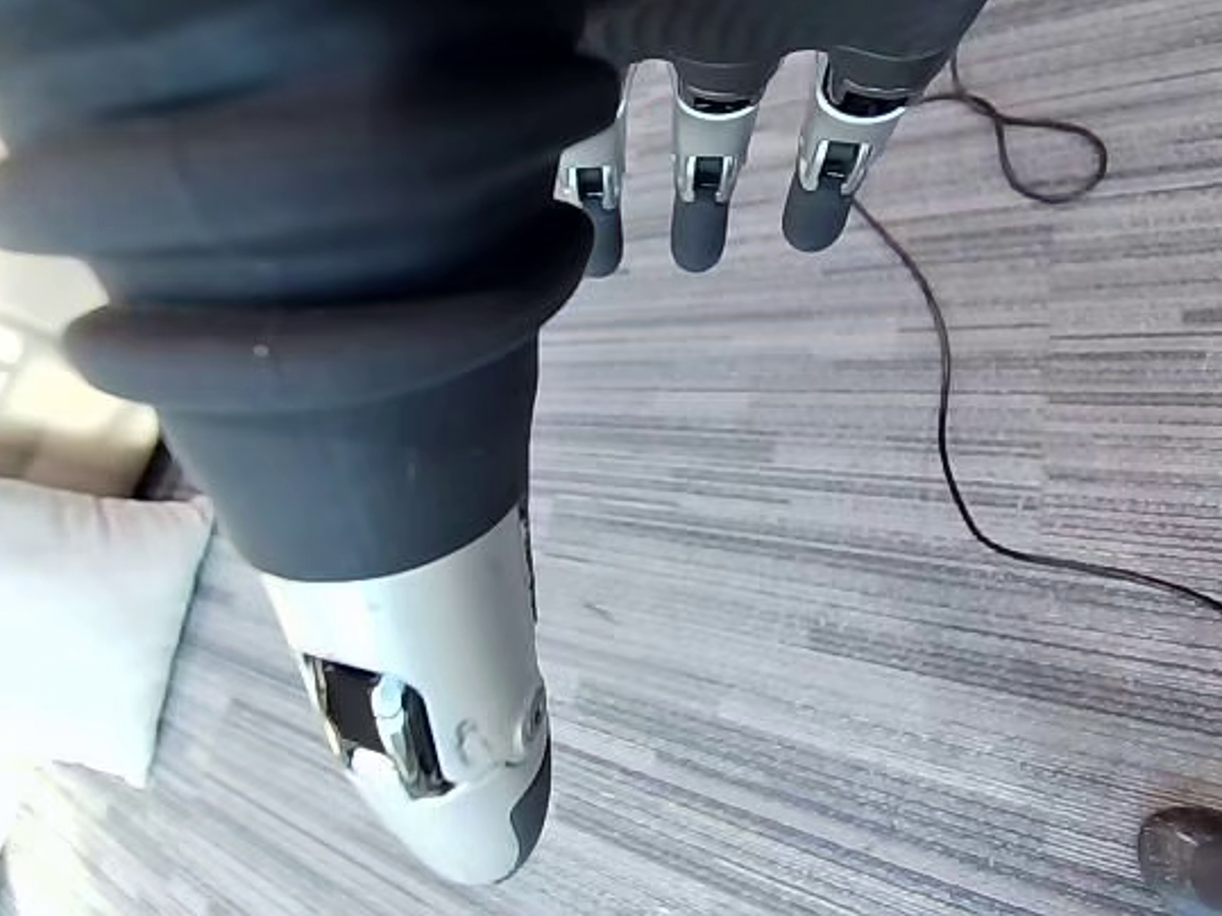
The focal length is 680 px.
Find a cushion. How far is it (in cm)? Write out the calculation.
Position in the image: (37, 599)
Edges: (27, 762), (49, 491)
Apparent size = √((49 − 27)² + (762 − 491)²) = 272 px
Actual size ≈ 44.0 cm
Distance from the camera = focal length × actual size ÷ apparent size = 680 × 44.0 ÷ 272 = 110.0 cm
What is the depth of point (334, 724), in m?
0.07
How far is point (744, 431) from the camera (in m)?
0.74
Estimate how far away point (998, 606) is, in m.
0.57
